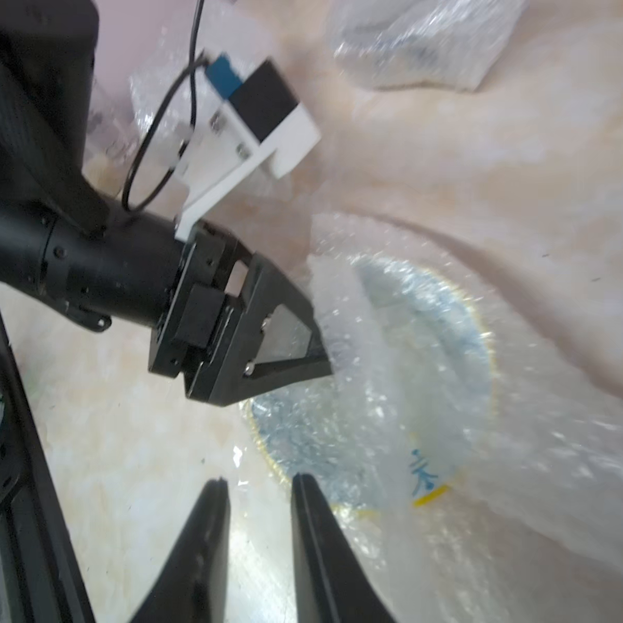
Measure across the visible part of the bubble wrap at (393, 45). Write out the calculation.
Actual size ≈ 13.3 cm
Edges: (329, 45), (505, 45)
Apparent size = 505 - 329 = 176 px
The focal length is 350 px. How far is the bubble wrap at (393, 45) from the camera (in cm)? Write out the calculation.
Depth = focal length × actual size / apparent size = 350 × 13.3 / 176 = 26.4 cm
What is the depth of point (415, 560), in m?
0.176
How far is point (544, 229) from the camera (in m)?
0.217
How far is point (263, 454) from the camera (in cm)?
19.6
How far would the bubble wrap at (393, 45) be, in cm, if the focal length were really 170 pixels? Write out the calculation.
Depth = focal length × actual size / apparent size = 170 × 13.3 / 176 = 12.8 cm
